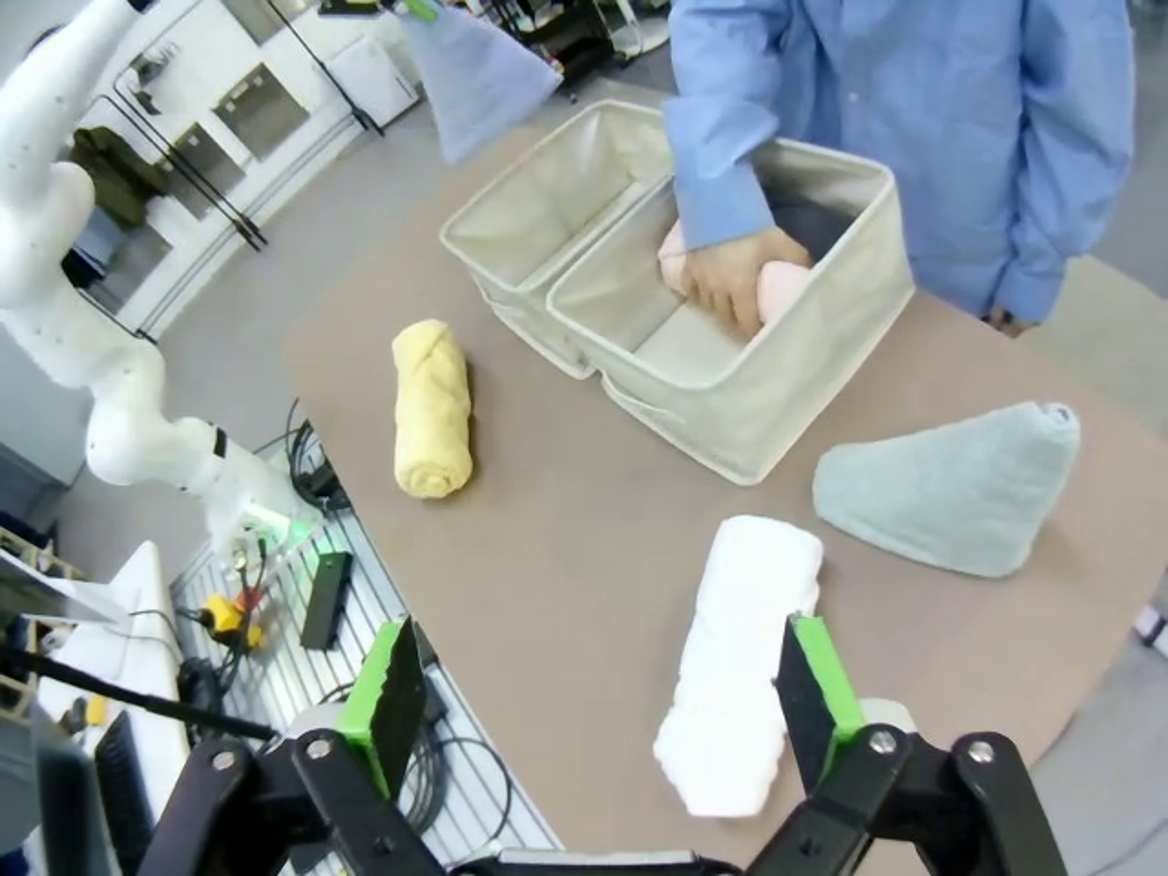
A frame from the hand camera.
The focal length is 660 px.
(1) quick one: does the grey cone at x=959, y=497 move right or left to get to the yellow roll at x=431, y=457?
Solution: Left
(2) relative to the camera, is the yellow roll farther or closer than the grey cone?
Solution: Farther
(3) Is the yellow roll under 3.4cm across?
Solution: No
